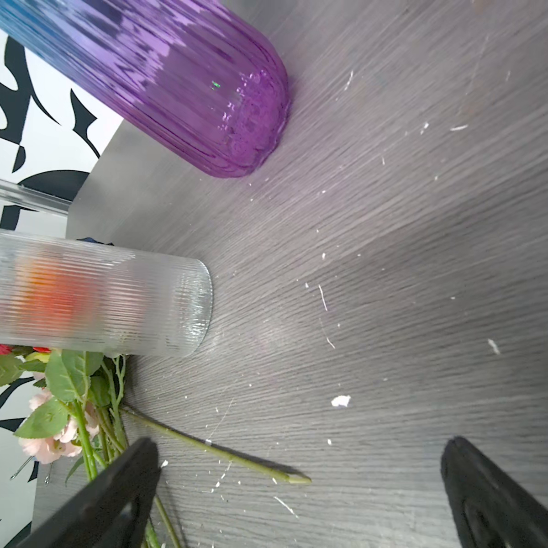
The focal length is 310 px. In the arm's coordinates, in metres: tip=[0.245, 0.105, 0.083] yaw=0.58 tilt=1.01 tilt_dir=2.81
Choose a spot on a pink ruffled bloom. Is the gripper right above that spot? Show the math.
Pink ruffled bloom: pixel (52, 448)
Spot straight below the gripper: (409, 420)
Offset right in the image ≈ -0.355 m
Offset up in the image ≈ -0.051 m
Image right, in the arm's axes = (cos(yaw), sin(yaw)) = (cos(0.58), sin(0.58)) = (0.836, 0.548)
Image up, in the arm's axes = (-sin(yaw), cos(yaw)) = (-0.548, 0.836)
Move = offset right × image right + offset up × image up = -0.355 × (0.836, 0.548) + (-0.051) × (-0.548, 0.836) = (-0.269, -0.237) m
New position = tip + move = (0.245, 0.105) + (-0.269, -0.237) = (-0.024, -0.132) m
Length of the move = √((-0.269)² + (-0.237)²) = 0.359 m
Lined up (within 0.02 m)? 0.359 ≥ 0.02, so no
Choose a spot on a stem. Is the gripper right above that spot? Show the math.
Stem: pixel (292, 478)
Spot straight below the gripper: (409, 420)
Offset right in the image ≈ -0.074 m
Offset up in the image ≈ -0.036 m
Image right, in the arm's axes = (cos(yaw), sin(yaw)) = (cos(0.58), sin(0.58)) = (0.836, 0.548)
Image up, in the arm's axes = (-sin(yaw), cos(yaw)) = (-0.548, 0.836)
Move = offset right × image right + offset up × image up = -0.074 × (0.836, 0.548) + (-0.036) × (-0.548, 0.836) = (-0.042, -0.071) m
New position = tip + move = (0.245, 0.105) + (-0.042, -0.071) = (0.203, 0.034) m
Length of the move = √((-0.042)² + (-0.071)²) = 0.082 m
Lined up (within 0.02 m)? 0.082 ≥ 0.02, so no
